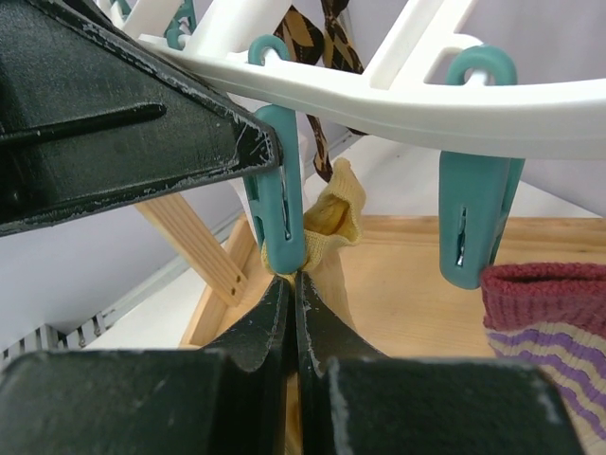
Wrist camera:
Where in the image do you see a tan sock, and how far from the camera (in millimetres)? (333, 216), 150 mm
